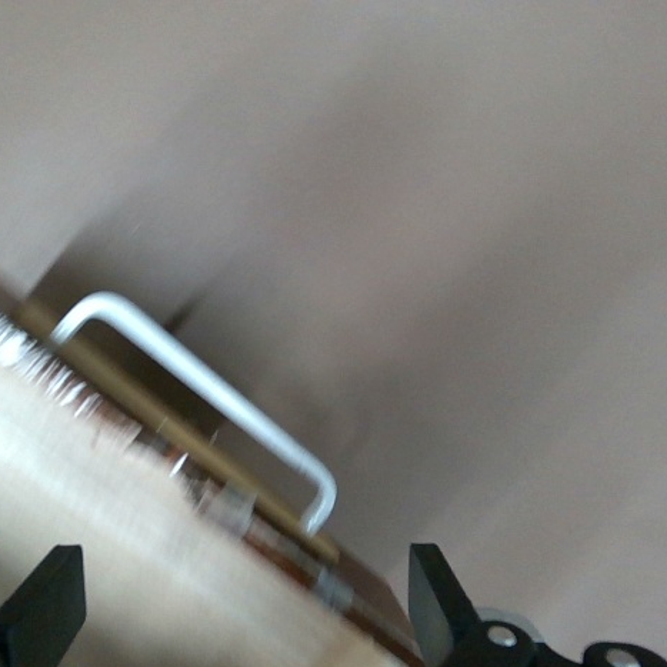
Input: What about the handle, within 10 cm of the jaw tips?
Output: Nope.
